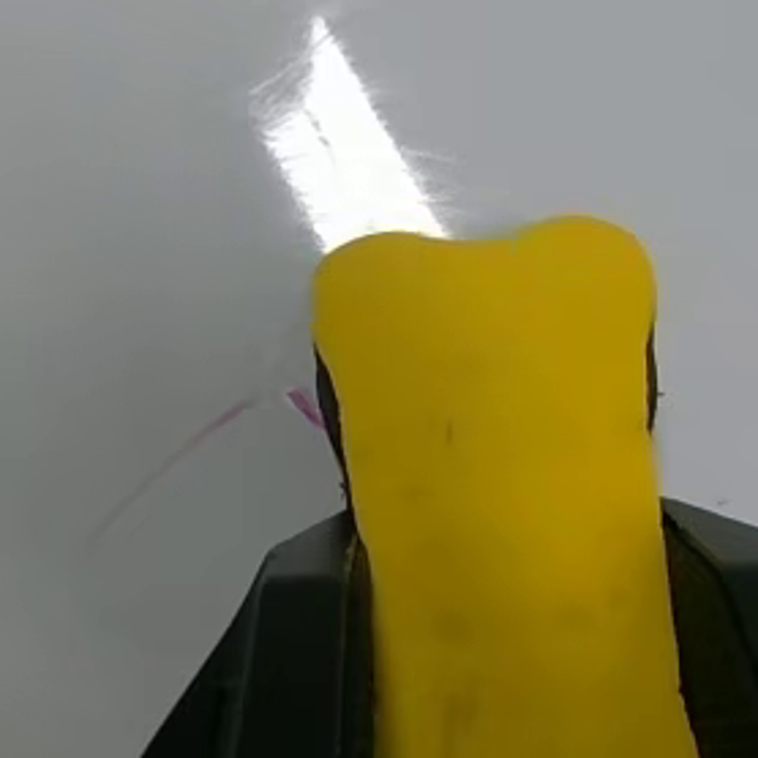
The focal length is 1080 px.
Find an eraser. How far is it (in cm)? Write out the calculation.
Location: (505, 590)
Opposite edges: (371, 599), (667, 571)
Span in pixels = √((667 - 371)² + (599 - 571)²) = 297 px
True span ≈ 2.4 cm
Distance = focal length · true span / span in pixels = 1080 · 2.4 / 297 = 8.7 cm
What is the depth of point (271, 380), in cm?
12.9
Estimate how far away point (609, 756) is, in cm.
7.9
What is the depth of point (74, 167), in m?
0.135
